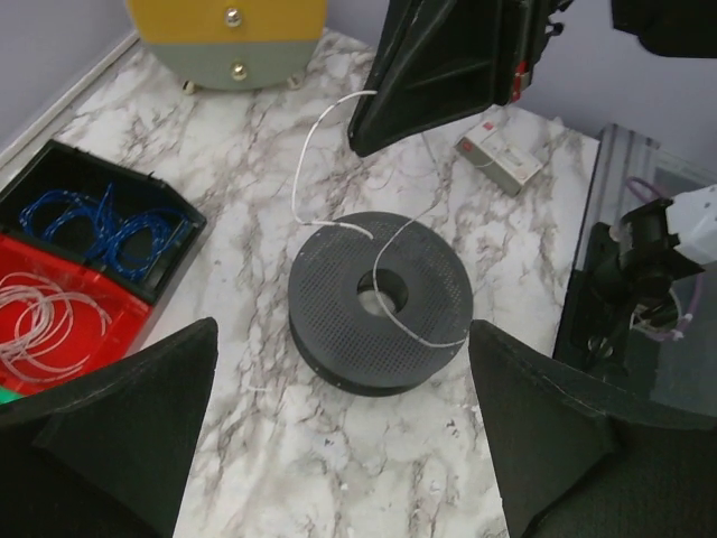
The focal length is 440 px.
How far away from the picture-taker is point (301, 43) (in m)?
0.577

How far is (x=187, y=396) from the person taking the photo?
12.2cm

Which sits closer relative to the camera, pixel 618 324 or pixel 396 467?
pixel 396 467

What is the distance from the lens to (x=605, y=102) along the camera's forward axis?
0.694m

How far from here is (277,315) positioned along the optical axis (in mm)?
511

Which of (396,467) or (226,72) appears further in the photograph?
(226,72)

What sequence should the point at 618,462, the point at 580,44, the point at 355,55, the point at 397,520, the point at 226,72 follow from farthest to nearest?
the point at 355,55
the point at 580,44
the point at 226,72
the point at 397,520
the point at 618,462

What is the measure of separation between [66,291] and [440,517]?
46.7 cm

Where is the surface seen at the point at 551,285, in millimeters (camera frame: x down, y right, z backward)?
(14, 251, -579)

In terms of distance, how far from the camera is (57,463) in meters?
0.071

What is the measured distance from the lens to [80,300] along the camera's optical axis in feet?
1.578

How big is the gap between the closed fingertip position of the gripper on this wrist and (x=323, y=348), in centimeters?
29.1

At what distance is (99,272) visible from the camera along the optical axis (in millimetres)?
423

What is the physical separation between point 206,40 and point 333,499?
55.3 cm

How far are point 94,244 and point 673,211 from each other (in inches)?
24.94

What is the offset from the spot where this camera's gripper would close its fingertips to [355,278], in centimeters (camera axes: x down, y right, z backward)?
(-1.5, 0.0, -32.2)

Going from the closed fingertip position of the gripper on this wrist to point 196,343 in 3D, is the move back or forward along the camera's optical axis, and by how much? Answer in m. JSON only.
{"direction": "back", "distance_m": 0.020}

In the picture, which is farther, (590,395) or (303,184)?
(303,184)

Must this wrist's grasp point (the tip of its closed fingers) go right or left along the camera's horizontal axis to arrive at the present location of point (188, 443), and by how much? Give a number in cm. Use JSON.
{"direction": "left", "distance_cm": 4.2}

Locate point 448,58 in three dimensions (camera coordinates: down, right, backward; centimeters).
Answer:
(-10.6, 4.2, -21.4)

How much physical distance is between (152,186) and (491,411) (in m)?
0.462

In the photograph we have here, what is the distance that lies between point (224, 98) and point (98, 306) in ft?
1.131

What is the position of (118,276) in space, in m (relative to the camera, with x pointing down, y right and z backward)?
(0.002, -0.244, -0.436)

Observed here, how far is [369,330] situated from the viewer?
448mm

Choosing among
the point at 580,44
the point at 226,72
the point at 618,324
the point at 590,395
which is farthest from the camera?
the point at 580,44

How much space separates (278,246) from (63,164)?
25.6 centimetres

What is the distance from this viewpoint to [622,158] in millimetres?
693
